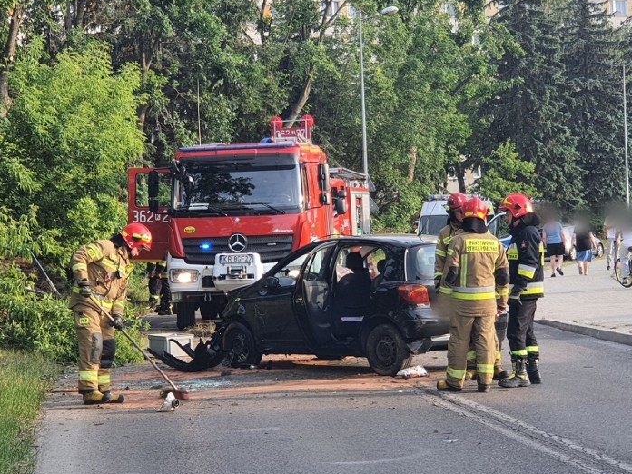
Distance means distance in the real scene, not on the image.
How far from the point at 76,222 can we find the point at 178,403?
8037mm

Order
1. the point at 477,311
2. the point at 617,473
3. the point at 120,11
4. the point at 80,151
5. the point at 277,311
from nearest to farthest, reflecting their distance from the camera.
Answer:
the point at 617,473 → the point at 477,311 → the point at 277,311 → the point at 80,151 → the point at 120,11

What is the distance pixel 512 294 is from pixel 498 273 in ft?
1.15

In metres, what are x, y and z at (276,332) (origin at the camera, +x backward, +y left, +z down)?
(-12.19, 0.46, 1.12)

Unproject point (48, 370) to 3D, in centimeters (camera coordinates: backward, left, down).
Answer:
(-1296, 334, 167)

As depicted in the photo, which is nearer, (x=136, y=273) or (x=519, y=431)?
(x=519, y=431)

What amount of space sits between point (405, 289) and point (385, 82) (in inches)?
1465

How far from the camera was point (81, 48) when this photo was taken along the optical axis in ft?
98.8

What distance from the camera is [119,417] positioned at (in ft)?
32.2

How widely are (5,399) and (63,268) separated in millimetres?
7719

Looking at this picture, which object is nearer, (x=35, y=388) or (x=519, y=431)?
(x=519, y=431)

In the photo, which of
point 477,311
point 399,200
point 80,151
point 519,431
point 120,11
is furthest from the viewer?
point 399,200

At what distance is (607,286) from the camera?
23549 mm

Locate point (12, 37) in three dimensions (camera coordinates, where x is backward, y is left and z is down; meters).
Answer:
(-29.67, 8.72, -5.72)

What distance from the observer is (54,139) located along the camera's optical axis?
1724 centimetres

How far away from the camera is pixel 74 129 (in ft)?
57.2

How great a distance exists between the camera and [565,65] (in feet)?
202

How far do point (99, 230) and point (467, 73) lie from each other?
38.3 meters

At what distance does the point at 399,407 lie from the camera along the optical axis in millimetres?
9593

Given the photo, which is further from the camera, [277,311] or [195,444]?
[277,311]

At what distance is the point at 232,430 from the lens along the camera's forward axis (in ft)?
28.8

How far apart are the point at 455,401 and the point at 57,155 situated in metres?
9.90

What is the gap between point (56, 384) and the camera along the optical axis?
1220 centimetres
